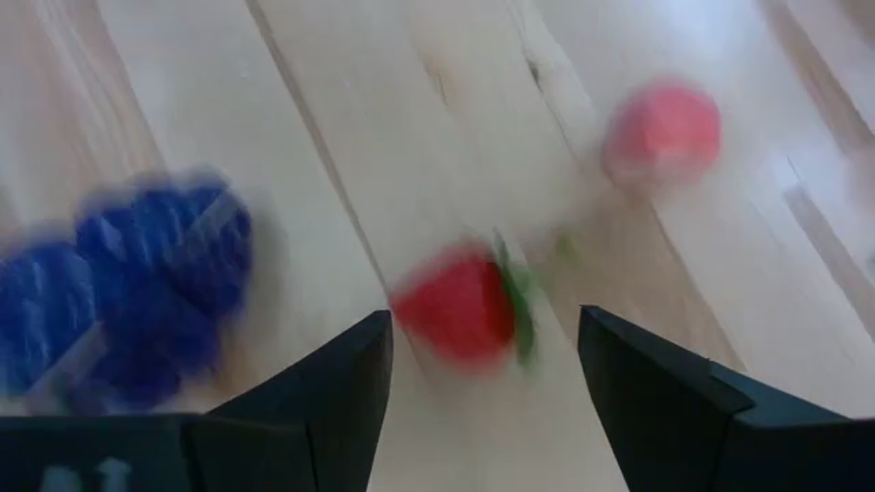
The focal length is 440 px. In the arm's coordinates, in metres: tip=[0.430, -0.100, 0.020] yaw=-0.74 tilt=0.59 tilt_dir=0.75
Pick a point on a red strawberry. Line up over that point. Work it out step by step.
Red strawberry: at (462, 309)
Going straight down, the gripper lands at: (479, 329)
Error right in the image ≈ -0.004 m
Error up in the image ≈ 0.006 m
Image right, in the arm's axes = (cos(yaw), sin(yaw)) = (cos(-0.74), sin(-0.74)) = (0.738, -0.674)
Image up, in the arm's axes = (-sin(yaw), cos(yaw)) = (0.674, 0.738)
Move = error right · image right + error up · image up = -0.004 · (0.738, -0.674) + 0.006 · (0.674, 0.738) = (0.001, 0.007) m
Goal = tip + move = (0.430, -0.100) + (0.001, 0.007) = (0.431, -0.093) m
Length of the move = √(0.001² + 0.007²) = 0.007 m
Already lined up (within 0.02 m)? 0.007 < 0.02, so yes
